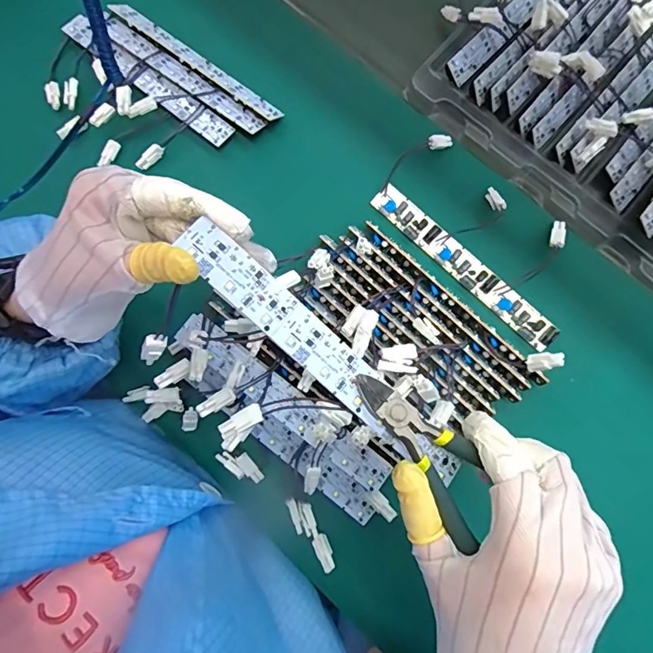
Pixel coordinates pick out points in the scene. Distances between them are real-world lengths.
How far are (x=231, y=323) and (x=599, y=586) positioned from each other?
0.854ft

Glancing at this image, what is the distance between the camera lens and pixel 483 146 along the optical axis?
0.389 metres

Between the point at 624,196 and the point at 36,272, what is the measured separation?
450 millimetres

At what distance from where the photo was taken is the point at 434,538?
8.87 inches

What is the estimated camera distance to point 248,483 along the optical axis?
37.9 cm

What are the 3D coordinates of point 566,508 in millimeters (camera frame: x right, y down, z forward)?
(107, 80, 208)

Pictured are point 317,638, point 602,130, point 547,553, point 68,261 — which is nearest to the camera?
point 547,553

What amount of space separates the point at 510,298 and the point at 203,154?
301mm

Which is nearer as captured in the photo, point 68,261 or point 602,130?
point 68,261

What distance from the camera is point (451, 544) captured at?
0.743ft

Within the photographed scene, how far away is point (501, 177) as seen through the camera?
0.394 metres

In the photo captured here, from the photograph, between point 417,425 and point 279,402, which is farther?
point 279,402

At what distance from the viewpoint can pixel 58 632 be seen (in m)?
0.213

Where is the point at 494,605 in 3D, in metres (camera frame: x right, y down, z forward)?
(0.072, 0.119, 0.204)

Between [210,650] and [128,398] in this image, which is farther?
[128,398]

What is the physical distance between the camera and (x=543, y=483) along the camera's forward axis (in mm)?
217

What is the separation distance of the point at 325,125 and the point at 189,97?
12.5 cm

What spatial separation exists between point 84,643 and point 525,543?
7.89 inches

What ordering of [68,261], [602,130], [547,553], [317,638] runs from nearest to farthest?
1. [547,553]
2. [68,261]
3. [317,638]
4. [602,130]

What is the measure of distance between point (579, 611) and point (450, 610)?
5.4cm

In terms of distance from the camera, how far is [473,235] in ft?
1.279

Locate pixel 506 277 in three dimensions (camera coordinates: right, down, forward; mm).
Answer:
(153, -43, 385)

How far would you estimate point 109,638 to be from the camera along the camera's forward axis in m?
0.223
